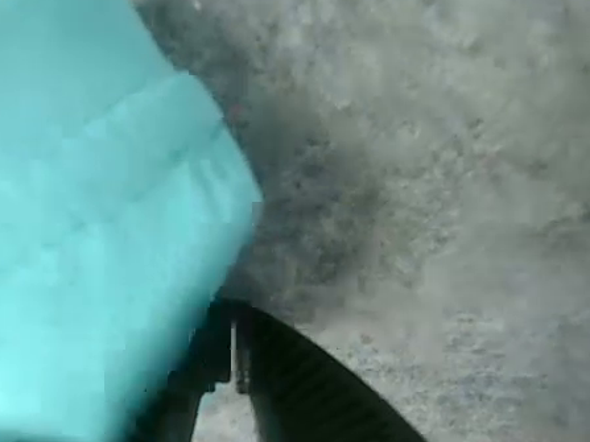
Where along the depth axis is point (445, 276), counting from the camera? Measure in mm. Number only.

113

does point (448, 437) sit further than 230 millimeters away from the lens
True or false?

false

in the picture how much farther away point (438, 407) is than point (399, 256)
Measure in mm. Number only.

21

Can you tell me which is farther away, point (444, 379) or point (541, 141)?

point (444, 379)

